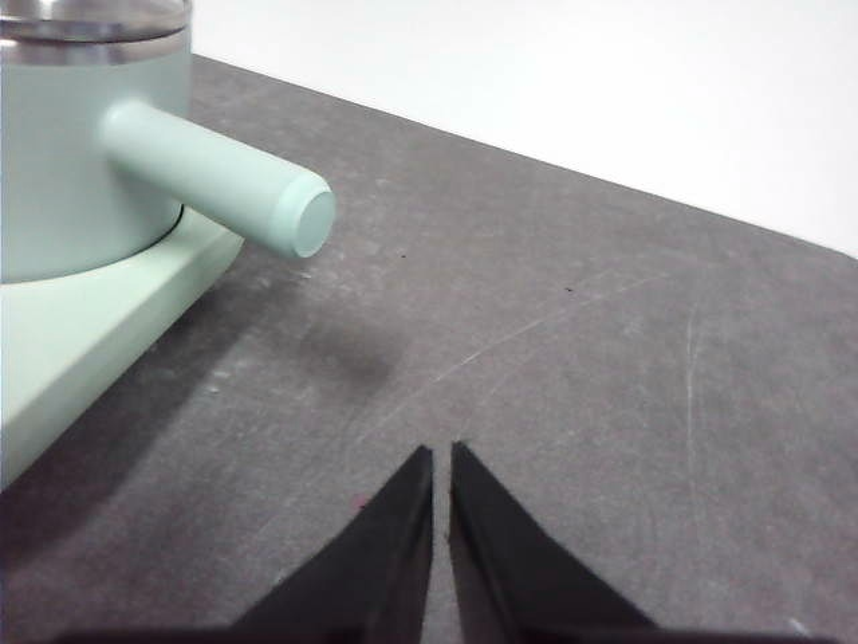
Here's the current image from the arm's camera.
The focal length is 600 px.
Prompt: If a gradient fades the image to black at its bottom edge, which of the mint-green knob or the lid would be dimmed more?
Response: the mint-green knob

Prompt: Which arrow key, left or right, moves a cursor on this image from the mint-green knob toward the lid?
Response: left

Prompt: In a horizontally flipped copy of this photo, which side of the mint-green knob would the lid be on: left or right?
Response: right

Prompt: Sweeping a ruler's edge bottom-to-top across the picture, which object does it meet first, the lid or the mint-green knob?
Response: the mint-green knob

